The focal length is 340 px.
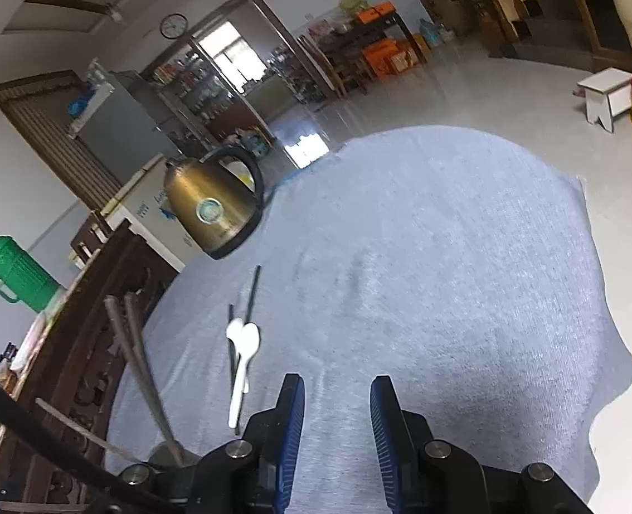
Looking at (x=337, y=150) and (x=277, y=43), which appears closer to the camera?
(x=337, y=150)

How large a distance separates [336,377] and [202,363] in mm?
259

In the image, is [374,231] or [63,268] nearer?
[374,231]

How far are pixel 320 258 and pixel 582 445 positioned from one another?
39.0 cm

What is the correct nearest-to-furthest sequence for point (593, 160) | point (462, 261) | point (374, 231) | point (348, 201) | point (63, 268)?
1. point (462, 261)
2. point (374, 231)
3. point (348, 201)
4. point (593, 160)
5. point (63, 268)

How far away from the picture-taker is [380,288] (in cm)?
36.5

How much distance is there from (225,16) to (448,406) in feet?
16.43

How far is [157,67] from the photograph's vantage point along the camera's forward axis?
3761 mm

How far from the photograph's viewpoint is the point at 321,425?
0.28 metres

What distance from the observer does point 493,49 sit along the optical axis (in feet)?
7.88

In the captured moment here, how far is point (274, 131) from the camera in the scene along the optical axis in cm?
465.0

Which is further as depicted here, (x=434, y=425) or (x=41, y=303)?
(x=41, y=303)

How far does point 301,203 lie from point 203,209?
198mm

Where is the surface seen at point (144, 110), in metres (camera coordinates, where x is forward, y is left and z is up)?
(2.484, 1.473, 1.293)

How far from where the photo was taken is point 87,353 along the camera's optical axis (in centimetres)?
62.4

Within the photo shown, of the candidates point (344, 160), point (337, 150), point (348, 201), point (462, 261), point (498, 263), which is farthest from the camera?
point (337, 150)

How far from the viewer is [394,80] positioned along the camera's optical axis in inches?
135.55

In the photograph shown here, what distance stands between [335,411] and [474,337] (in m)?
0.14

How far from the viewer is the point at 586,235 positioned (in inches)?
9.60

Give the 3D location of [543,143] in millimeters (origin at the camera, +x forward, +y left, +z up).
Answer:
(1272, -1035, 560)

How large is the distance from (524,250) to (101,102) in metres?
3.23

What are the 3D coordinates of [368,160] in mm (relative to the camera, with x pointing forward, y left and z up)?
(624, -96, 184)

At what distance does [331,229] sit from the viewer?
51.8 cm
